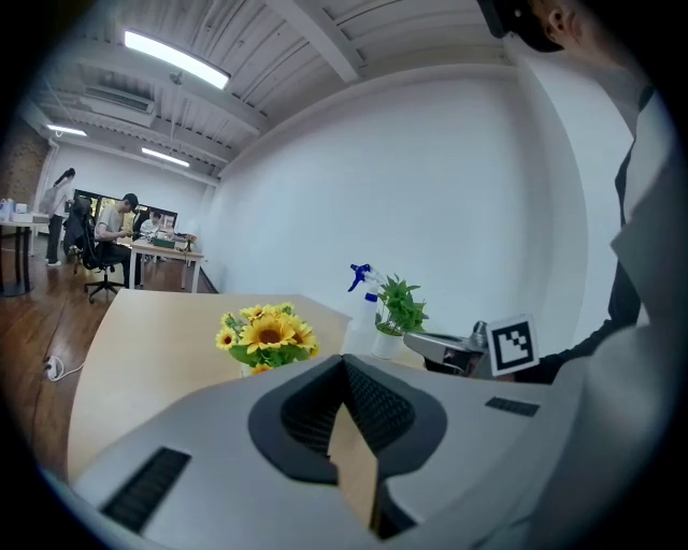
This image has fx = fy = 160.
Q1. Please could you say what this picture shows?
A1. It shows a wide-angle view from a gripper over a table with flowers, a plant and a spray bottle, in a workspace with people in the background.

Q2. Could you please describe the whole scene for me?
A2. A gripper reaches over a pale wooden table that holds sunflowers, a spray bottle and a leafy green plant. Another device with a black-and-white square marker is on the right, next to a person in dark clothing. In the background, a few people are at desks in a room with a wooden floor and bright ceiling lights.

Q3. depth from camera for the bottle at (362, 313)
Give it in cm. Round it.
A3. I'd estimate 39 cm.

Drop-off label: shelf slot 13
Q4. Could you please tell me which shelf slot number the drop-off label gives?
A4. The label gives shelf slot 13.

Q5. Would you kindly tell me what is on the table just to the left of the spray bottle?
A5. It is a bunch of yellow sunflowers with green leaves.

